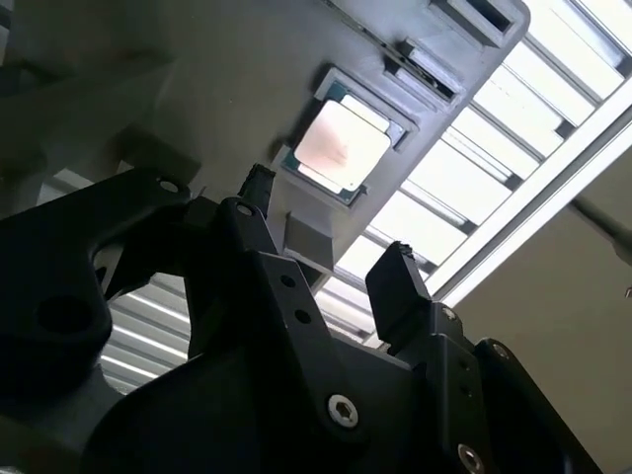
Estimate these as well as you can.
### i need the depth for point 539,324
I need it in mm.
It's roughly 631 mm from the lens.

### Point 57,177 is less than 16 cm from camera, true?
Nope

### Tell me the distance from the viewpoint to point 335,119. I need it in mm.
Around 203 mm.

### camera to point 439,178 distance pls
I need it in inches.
Roughly 10 in.

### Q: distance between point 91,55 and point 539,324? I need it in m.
Around 0.69 m.

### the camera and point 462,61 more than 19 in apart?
Nope

